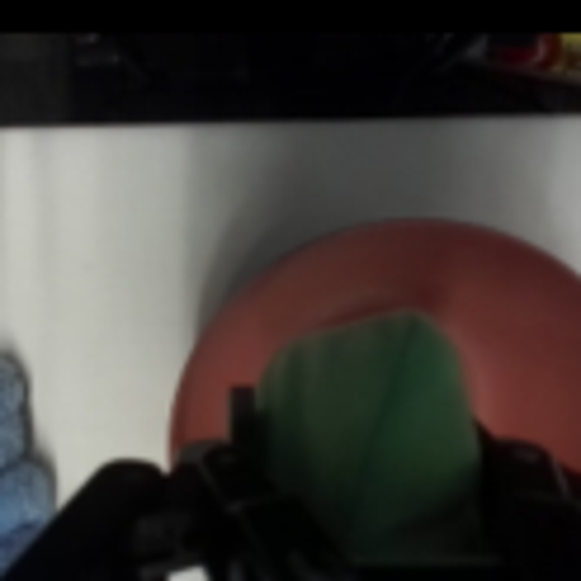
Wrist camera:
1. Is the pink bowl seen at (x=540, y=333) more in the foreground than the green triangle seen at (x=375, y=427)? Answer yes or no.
No.
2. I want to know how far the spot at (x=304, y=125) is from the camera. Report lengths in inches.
Approx. 9.9 in.
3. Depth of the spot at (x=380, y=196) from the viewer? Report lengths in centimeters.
Approx. 25.5 cm.
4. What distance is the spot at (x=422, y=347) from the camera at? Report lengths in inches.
Approx. 5.2 in.
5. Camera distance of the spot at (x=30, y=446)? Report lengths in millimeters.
Approx. 265 mm.
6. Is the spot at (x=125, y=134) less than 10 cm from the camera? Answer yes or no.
No.
